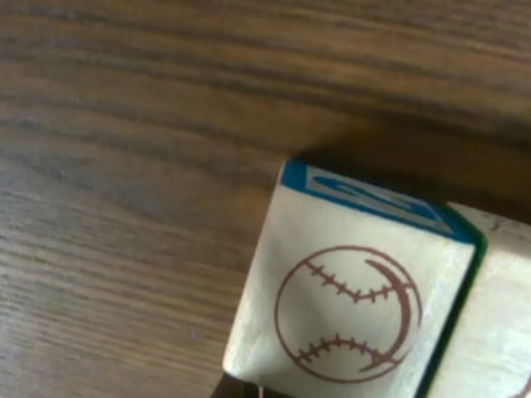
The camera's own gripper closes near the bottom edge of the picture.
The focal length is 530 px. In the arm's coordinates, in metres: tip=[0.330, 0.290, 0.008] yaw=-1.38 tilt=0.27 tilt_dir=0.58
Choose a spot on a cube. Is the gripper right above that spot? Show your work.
Cube: pixel (364, 251)
Going straight down, the gripper lands at: (260, 351)
Error right in the image ≈ 0.018 m
Error up in the image ≈ 0.031 m
Image right, in the arm's axes = (cos(yaw), sin(yaw)) = (cos(-1.38), sin(-1.38)) = (0.190, -0.982)
Image up, in the arm's axes = (-sin(yaw), cos(yaw)) = (0.982, 0.190)
Move = error right × image right + error up × image up = 0.018 × (0.190, -0.982) + 0.031 × (0.982, 0.190) = (0.034, -0.012) m
Target = tip + move = (0.330, 0.290) + (0.034, -0.012) = (0.364, 0.278) m
Distance to move = √(0.034² + (-0.012)²) = 0.036 m
Lined up (within 0.02 m)? 0.036 ≥ 0.02, so no
